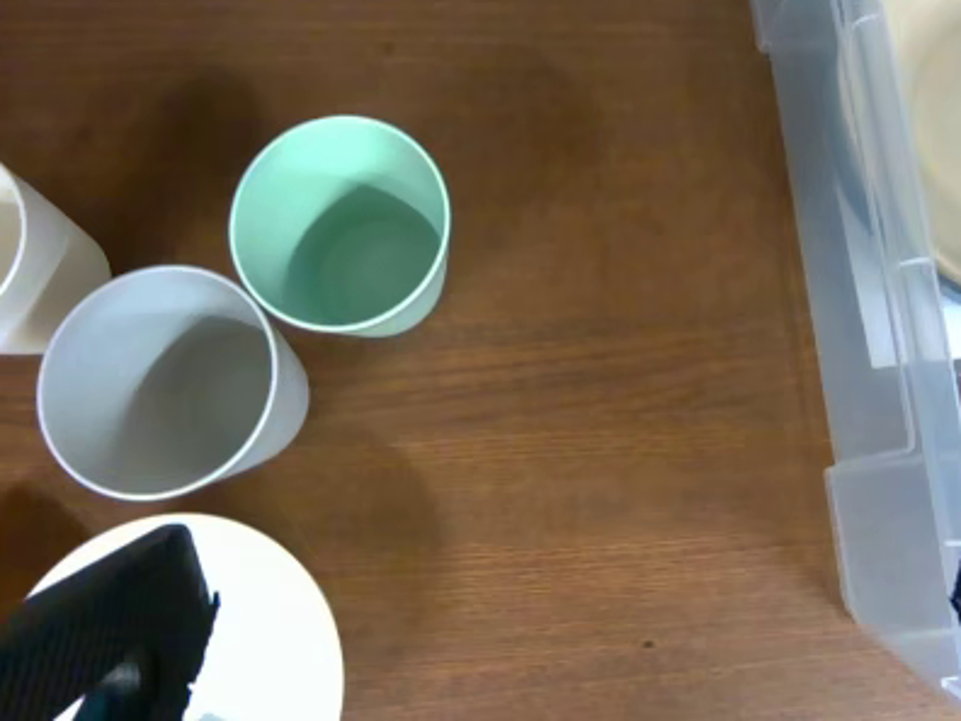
Rotate the picture 90 degrees clockwise: which edge, bottom or top, is the white cup at (x=171, y=372) now closer to?
top

Suppose the robot is aiming for the green cup at (x=338, y=219) but is positioned above the white cup at (x=171, y=372) by mistake. To fix this, should it move left or right?
right

Suppose the image is cut in two down the middle and only the left piece is saved. Is the part of the white plate at (x=268, y=680) in the saved piece?
yes

